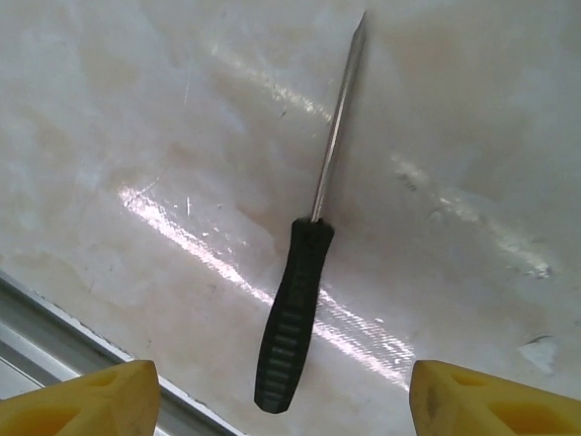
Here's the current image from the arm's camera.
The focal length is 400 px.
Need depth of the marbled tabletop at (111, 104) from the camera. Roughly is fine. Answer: 15 cm or so.
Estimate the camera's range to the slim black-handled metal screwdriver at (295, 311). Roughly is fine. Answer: 15 cm from the camera.
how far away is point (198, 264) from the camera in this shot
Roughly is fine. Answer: Looks like 16 cm.
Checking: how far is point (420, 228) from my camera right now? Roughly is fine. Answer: 14 cm, roughly.
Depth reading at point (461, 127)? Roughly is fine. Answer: Close to 14 cm.
